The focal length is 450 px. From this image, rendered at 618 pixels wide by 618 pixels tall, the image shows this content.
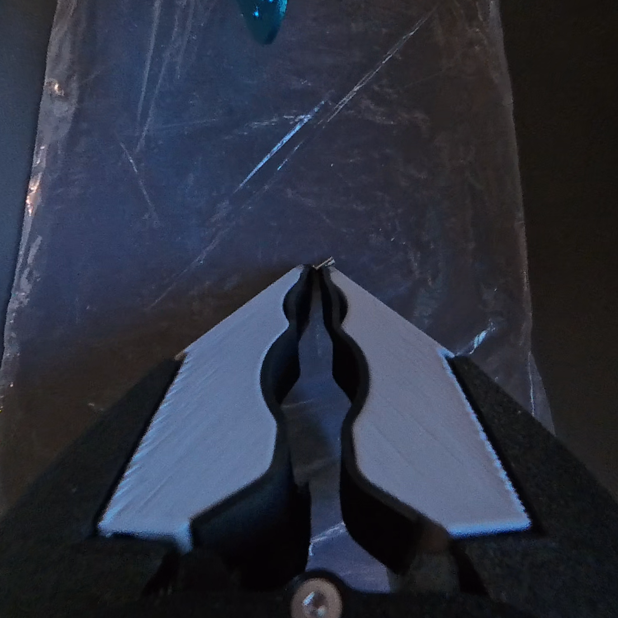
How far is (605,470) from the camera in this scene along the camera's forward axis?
141 mm

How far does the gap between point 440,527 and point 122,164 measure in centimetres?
15.7

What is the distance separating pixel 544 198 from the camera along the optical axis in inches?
6.39

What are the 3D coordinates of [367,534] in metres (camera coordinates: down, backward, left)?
(0.038, -0.074, -0.010)

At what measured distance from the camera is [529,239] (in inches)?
6.25

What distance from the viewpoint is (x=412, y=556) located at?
0.224 feet

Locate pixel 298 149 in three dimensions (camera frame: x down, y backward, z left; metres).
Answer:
(-0.059, -0.167, 0.003)

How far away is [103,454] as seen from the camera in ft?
0.245

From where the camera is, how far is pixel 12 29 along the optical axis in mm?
178

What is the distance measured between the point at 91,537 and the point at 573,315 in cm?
15.4

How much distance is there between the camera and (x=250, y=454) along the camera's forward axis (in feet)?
0.243

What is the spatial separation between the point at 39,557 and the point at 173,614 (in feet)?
0.075

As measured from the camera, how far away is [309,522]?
138 mm

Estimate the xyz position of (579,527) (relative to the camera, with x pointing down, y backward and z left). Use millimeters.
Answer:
(31, -62, -39)

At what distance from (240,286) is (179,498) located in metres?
0.094

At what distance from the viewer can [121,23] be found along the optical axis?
17.9 centimetres
